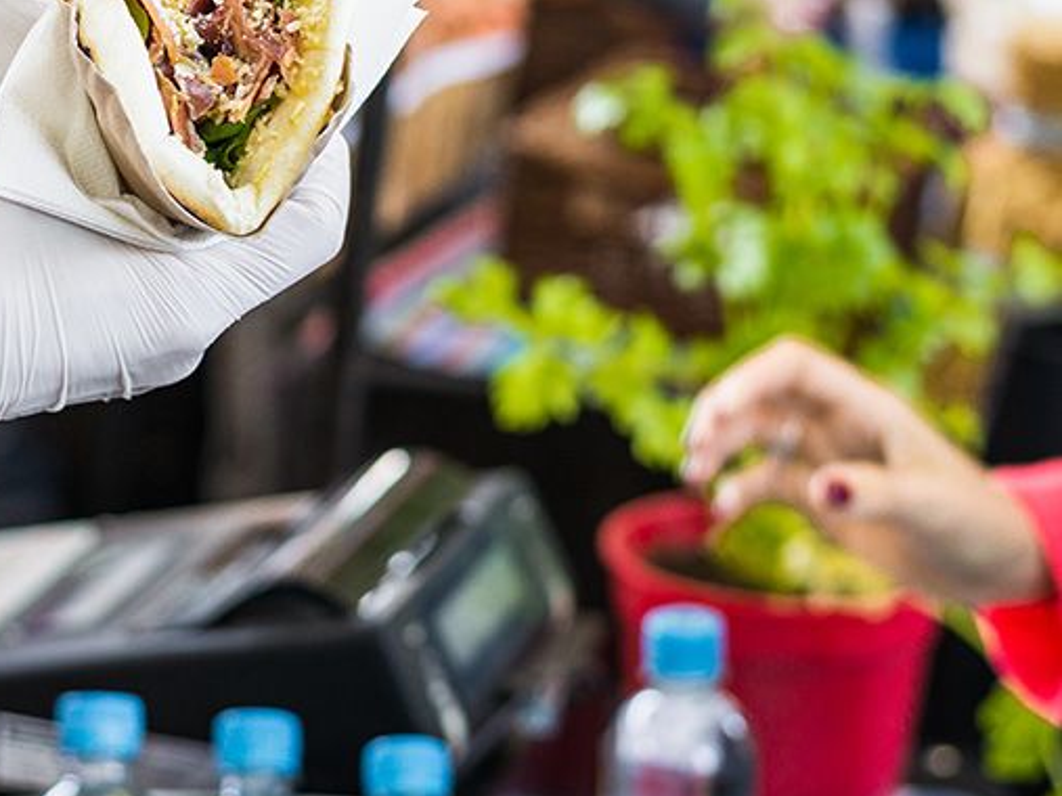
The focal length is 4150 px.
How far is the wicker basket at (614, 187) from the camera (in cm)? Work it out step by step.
Edge pixels: (632, 51), (632, 310)
Actual size ≈ 12.9 cm
Size in pixels = 310 − 51 = 259 px
Depth = focal length × actual size / size in pixels = 4150 × 12.9 / 259 = 206.7 cm
